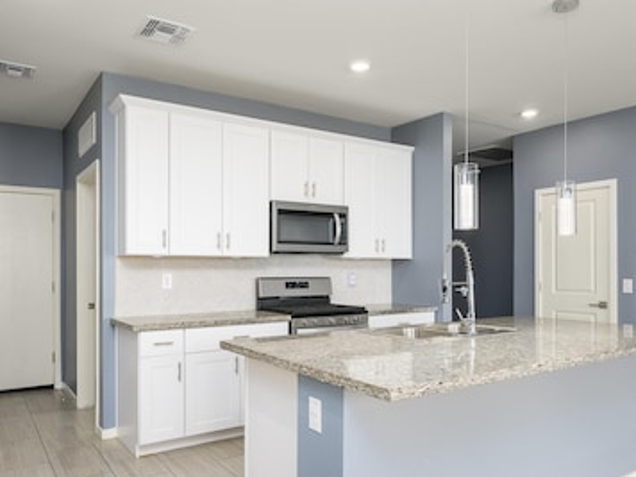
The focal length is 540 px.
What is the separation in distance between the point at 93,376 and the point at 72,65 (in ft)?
8.39

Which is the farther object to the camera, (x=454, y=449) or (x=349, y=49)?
(x=349, y=49)

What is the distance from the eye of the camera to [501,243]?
734cm

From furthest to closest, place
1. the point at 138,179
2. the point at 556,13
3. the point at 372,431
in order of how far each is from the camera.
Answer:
the point at 138,179
the point at 556,13
the point at 372,431

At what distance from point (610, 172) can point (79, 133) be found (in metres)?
4.74

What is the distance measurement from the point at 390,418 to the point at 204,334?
206 centimetres

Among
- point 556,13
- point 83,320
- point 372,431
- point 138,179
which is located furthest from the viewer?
point 83,320

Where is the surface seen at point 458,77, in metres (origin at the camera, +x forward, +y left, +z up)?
(4.19, -1.05, 1.19)

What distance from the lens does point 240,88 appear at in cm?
440

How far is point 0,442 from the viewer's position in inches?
148

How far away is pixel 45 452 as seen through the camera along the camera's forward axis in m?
3.55

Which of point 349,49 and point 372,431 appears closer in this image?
point 372,431

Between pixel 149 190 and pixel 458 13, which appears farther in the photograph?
pixel 149 190

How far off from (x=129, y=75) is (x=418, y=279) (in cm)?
305

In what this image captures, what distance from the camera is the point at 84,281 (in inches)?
195

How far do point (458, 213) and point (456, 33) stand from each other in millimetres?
1350

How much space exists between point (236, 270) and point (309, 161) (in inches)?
43.5

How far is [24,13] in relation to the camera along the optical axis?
312 centimetres

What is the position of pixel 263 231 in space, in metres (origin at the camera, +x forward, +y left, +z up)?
(4.35, 0.44, 0.05)

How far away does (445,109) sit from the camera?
5040mm

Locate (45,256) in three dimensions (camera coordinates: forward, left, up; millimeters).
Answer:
(5471, 2748, -192)

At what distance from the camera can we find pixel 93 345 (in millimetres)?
4832

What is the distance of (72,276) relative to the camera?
17.3 ft
